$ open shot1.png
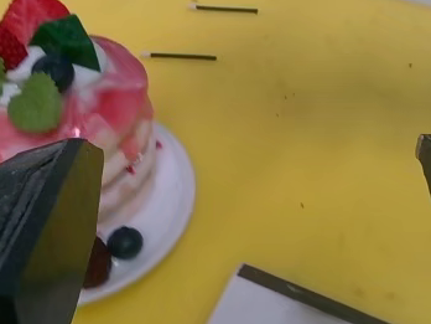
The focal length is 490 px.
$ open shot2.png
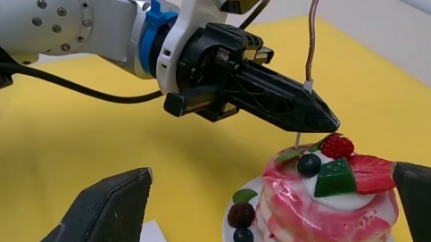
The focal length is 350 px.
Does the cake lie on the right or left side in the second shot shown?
right

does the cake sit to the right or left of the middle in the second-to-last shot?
left

